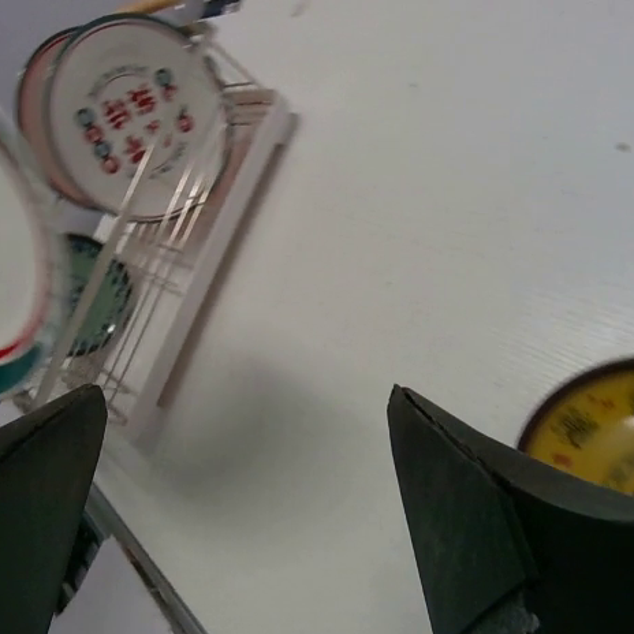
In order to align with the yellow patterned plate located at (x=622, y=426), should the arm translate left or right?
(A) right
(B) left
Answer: (A) right
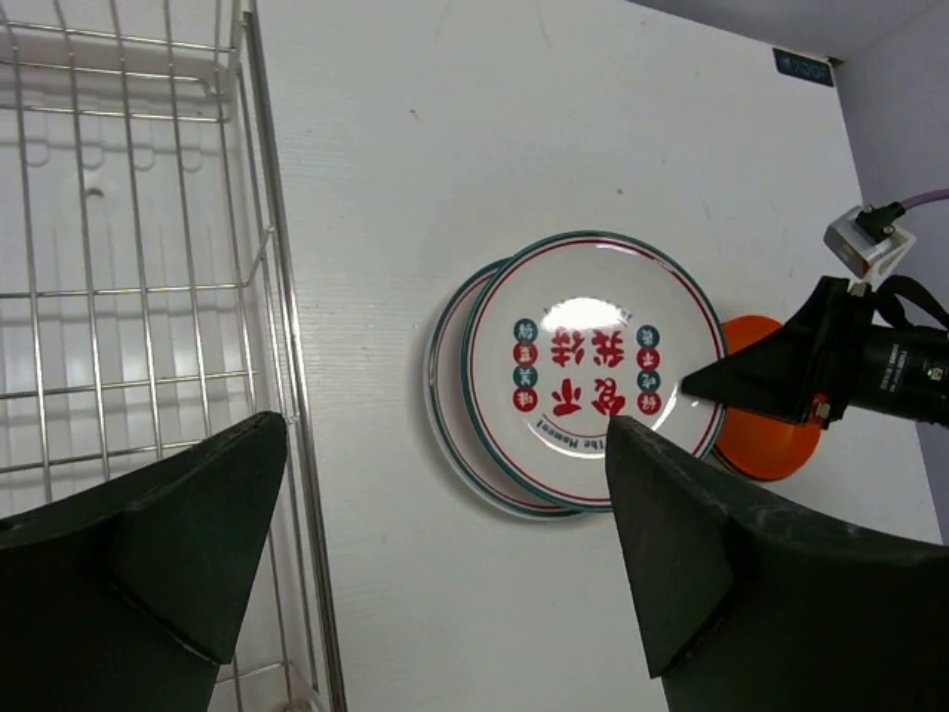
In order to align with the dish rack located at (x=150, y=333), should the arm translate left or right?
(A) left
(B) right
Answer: (A) left
